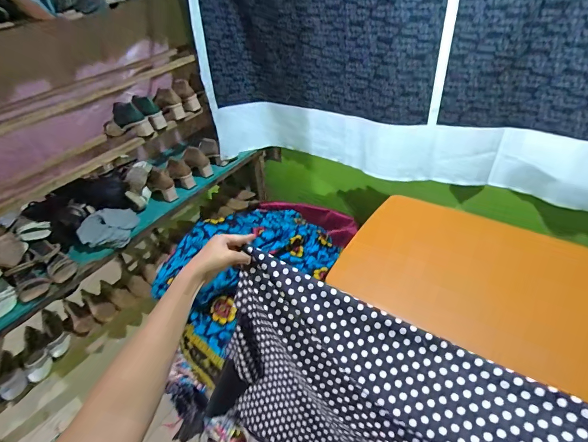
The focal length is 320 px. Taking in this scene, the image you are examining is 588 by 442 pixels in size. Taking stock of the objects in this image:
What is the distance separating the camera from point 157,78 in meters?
1.486

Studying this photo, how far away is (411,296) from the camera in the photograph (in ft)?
2.581

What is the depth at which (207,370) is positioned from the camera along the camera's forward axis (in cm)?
82.7

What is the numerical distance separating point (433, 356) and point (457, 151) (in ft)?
3.108

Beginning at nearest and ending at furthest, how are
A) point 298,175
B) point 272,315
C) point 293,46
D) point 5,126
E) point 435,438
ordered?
point 435,438, point 272,315, point 5,126, point 293,46, point 298,175

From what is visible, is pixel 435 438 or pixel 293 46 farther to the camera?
pixel 293 46

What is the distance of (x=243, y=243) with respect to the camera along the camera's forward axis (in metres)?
0.564

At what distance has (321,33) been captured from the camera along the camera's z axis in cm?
124.1

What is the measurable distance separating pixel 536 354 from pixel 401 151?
32.79 inches

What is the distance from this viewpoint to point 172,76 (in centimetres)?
150.2

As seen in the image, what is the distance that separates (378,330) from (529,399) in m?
0.207

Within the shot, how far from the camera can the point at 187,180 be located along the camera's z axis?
1.402 meters

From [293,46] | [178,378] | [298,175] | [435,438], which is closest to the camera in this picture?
[435,438]

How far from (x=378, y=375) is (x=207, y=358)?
487 mm

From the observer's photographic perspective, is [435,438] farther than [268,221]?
No

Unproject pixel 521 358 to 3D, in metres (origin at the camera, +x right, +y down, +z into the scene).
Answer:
(0.465, 0.281, 0.663)

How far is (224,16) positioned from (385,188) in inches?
42.44

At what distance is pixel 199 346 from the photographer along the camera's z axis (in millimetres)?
834

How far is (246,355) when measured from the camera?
0.689m

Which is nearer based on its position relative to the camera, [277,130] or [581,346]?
[581,346]

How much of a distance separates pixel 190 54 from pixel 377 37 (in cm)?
89.0

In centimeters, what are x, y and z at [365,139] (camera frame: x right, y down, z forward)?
(29.7, -33.5, 134.0)

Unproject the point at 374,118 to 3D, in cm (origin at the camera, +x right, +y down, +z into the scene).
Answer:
(31.4, -40.1, 126.3)
